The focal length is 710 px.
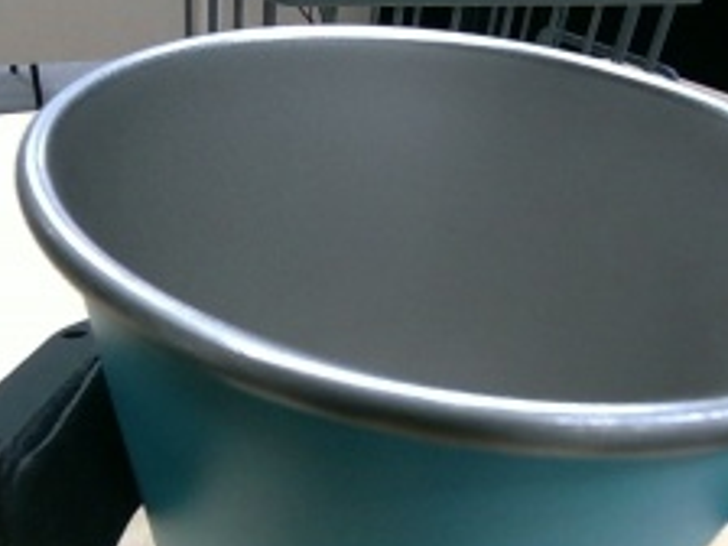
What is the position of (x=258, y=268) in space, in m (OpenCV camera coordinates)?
(-0.016, -0.001, 0.107)

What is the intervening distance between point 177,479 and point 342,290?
64 millimetres

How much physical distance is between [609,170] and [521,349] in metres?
0.03

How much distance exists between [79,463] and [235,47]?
0.06m

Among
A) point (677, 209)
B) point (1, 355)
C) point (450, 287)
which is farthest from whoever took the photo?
point (1, 355)

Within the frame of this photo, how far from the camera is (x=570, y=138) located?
0.342 ft

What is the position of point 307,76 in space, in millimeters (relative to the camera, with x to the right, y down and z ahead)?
(-8, -28, 102)

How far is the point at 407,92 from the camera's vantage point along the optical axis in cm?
11.0

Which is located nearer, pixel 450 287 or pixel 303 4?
pixel 450 287

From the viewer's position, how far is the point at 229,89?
96 mm

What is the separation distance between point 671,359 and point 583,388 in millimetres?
19

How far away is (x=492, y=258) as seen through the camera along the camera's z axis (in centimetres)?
11.8

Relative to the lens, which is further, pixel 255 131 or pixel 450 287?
pixel 450 287

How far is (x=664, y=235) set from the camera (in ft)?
0.31

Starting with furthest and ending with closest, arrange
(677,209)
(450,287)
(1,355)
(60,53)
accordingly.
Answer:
(60,53), (1,355), (450,287), (677,209)

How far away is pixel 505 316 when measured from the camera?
0.395 feet

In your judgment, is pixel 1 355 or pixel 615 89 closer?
pixel 615 89

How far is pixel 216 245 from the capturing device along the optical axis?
9.9 centimetres

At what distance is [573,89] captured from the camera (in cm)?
10.2

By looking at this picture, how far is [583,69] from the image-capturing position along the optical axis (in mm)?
101

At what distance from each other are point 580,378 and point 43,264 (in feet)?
0.65

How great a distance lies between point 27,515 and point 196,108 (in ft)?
0.17

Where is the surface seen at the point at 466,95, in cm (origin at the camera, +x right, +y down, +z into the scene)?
(1.6, -2.7, 11.0)
